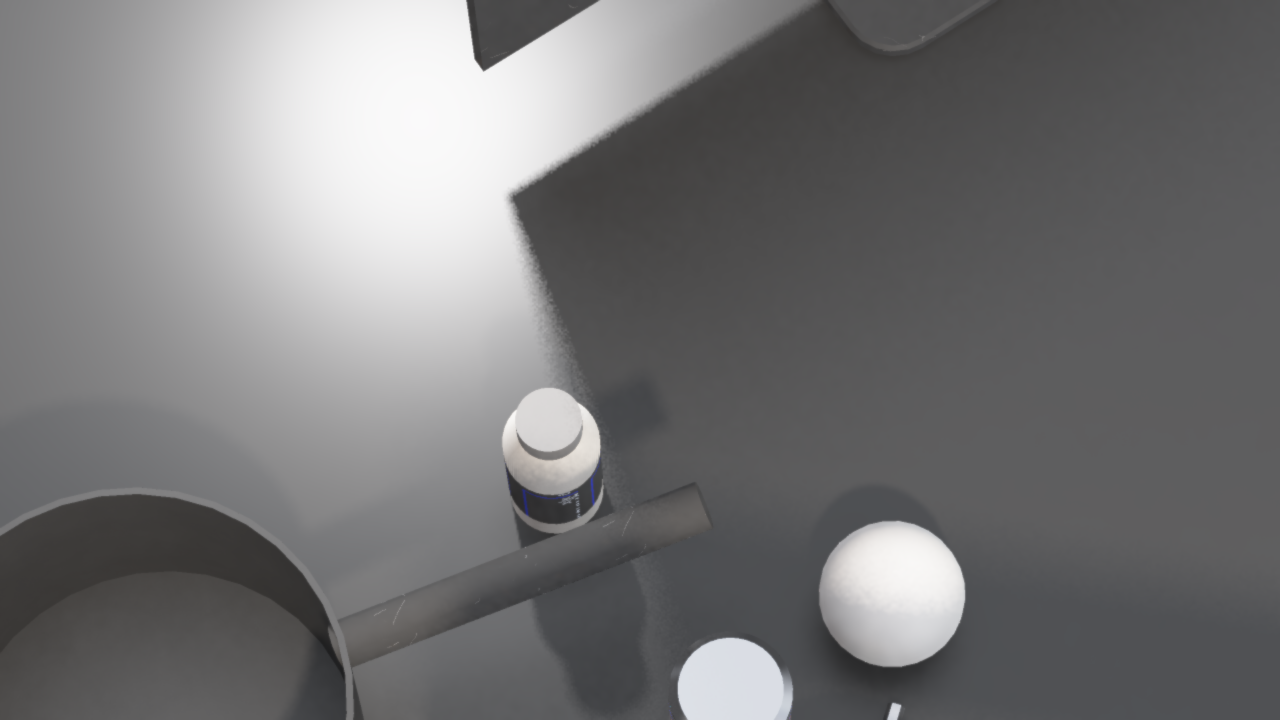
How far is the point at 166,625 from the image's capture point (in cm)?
165.7

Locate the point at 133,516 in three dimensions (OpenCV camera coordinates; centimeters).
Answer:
(-22.7, 7.0, 159.0)

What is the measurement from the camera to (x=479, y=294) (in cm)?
171.5

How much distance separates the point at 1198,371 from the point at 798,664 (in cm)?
24.1

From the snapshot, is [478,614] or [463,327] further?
[463,327]

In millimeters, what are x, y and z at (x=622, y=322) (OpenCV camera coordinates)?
(-8, -18, 1709)

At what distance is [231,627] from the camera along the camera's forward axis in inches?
65.20

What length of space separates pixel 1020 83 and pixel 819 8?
10.6cm

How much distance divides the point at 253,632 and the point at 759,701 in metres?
0.275

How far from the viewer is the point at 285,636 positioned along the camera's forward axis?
65.13 inches

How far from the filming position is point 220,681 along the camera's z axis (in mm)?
1647

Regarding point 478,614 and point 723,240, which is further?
point 723,240

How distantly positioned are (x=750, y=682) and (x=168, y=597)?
30.8cm

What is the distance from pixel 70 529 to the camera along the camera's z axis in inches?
62.61

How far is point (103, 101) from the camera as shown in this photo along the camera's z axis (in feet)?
5.746

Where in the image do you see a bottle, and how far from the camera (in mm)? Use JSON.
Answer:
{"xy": [553, 461], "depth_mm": 1595}

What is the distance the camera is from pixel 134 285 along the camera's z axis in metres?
1.718
